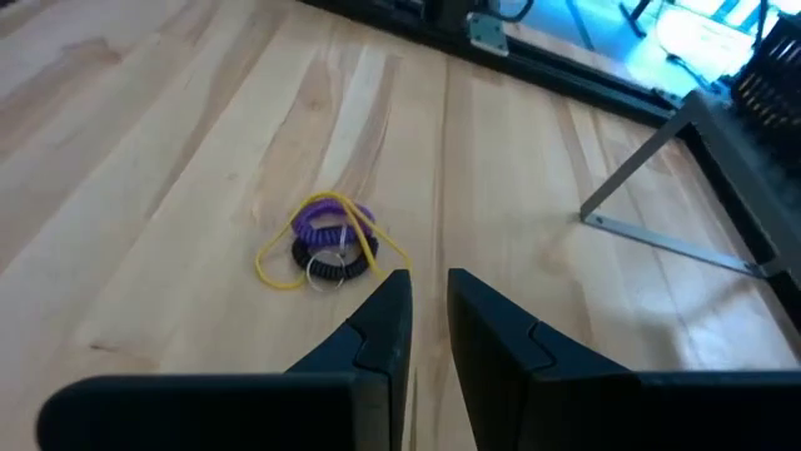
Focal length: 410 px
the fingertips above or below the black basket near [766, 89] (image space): below
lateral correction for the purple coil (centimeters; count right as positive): -6
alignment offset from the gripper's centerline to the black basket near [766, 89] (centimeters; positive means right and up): [+22, +5]
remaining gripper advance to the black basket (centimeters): 17
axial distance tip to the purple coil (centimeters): 14
